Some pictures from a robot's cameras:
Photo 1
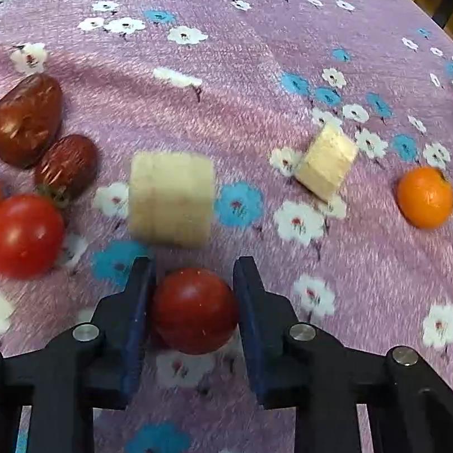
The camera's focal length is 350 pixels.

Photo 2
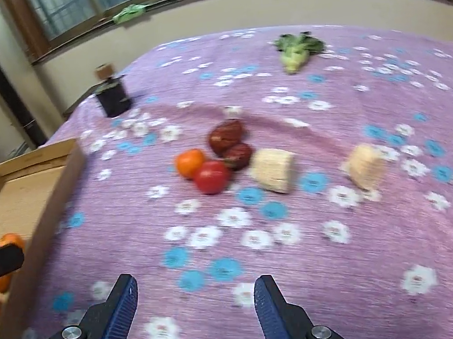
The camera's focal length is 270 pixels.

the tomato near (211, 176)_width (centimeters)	2.8
